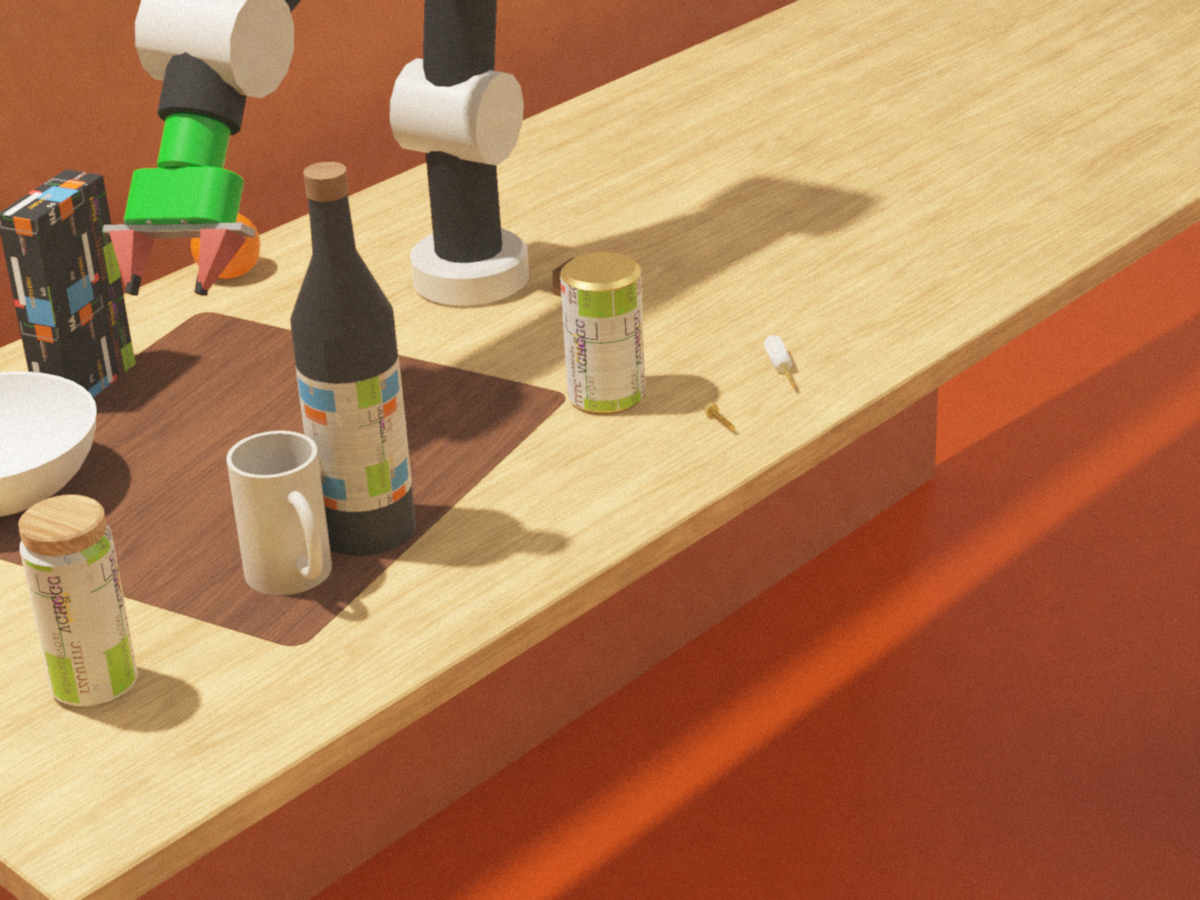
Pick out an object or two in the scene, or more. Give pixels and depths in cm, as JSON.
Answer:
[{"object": "box", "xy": [68, 282], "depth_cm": 185.9}, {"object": "can", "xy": [603, 332], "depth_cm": 181.5}]

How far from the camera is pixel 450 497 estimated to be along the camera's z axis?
1.757 metres

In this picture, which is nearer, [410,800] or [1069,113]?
[1069,113]

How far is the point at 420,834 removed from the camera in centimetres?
285.3

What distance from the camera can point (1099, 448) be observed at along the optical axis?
3587mm

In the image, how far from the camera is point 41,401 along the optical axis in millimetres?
1838

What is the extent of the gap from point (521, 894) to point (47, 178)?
1.109 metres

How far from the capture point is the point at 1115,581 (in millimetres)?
3266

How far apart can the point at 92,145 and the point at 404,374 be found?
0.447 m

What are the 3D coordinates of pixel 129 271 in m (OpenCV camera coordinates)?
(-0.358, -0.136, 1.692)

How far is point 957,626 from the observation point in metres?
3.188

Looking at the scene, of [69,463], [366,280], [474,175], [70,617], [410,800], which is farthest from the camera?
[410,800]

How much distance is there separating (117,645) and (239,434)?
1.187 feet

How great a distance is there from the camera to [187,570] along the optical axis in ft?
5.525

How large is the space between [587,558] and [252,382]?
41.4 cm

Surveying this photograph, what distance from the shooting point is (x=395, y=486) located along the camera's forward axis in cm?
167.4

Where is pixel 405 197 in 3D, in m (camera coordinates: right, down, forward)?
(-0.197, -0.255, 2.252)

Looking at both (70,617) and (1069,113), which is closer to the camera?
(70,617)
